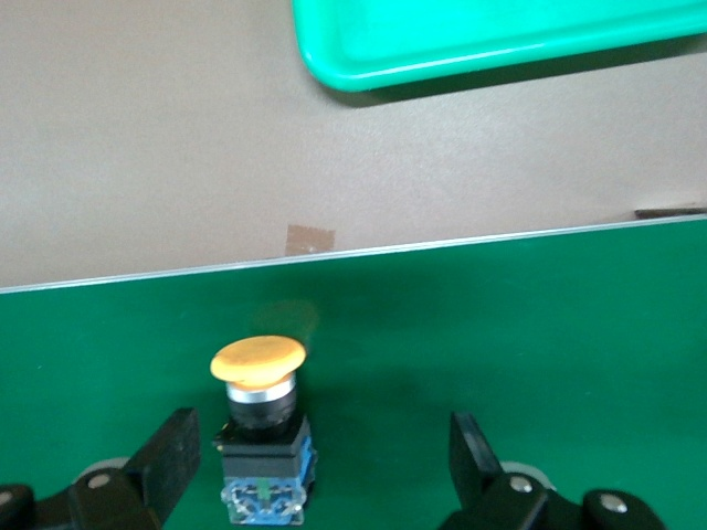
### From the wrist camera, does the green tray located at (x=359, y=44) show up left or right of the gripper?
right

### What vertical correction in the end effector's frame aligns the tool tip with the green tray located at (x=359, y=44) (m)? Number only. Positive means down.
-0.176

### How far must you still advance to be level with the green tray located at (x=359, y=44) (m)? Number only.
0.100

